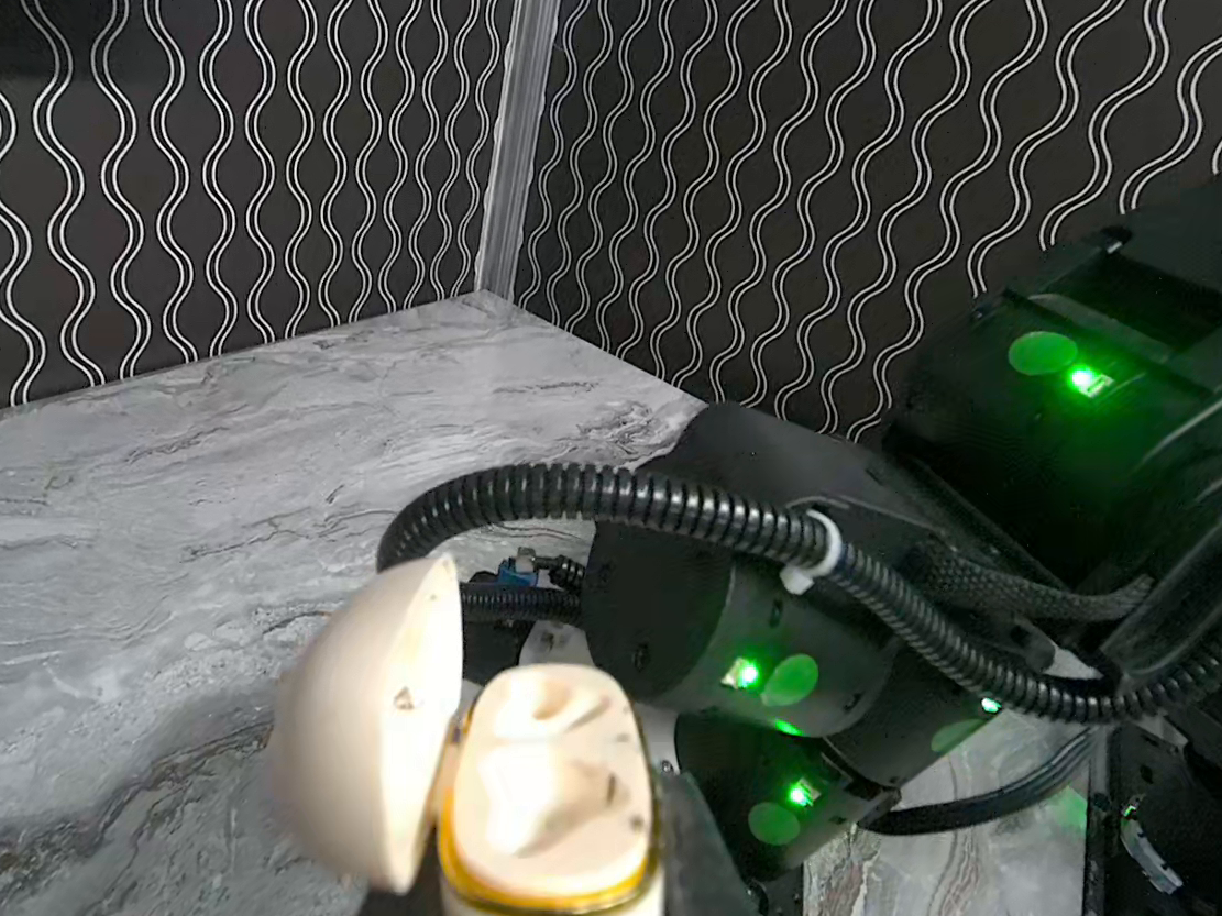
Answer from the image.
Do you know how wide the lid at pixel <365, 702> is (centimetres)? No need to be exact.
2 centimeters

